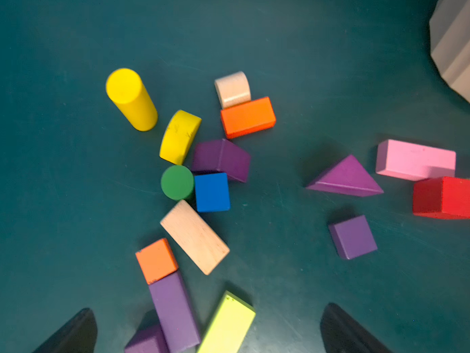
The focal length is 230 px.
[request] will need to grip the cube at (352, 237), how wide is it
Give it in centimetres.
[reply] 3.3
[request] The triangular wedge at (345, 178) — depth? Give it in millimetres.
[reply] 197
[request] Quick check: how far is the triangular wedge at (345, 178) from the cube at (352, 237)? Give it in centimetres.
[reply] 5.0
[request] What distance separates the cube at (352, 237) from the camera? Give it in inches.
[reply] 8.0
